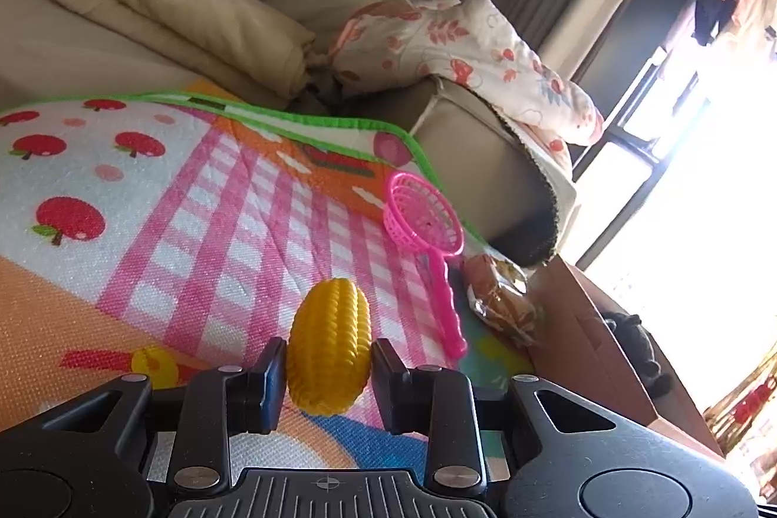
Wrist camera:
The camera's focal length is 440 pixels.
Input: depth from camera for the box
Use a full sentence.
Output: Relative to the camera, the box sits at a depth of 0.280 metres.
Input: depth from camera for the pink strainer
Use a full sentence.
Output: Relative to the camera, the pink strainer sits at a depth of 0.360 metres.
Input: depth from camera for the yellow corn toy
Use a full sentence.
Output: Relative to the camera, the yellow corn toy sits at a depth of 0.132 metres.
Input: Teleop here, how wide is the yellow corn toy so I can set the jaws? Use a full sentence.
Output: The real width of the yellow corn toy is roughly 0.025 metres.
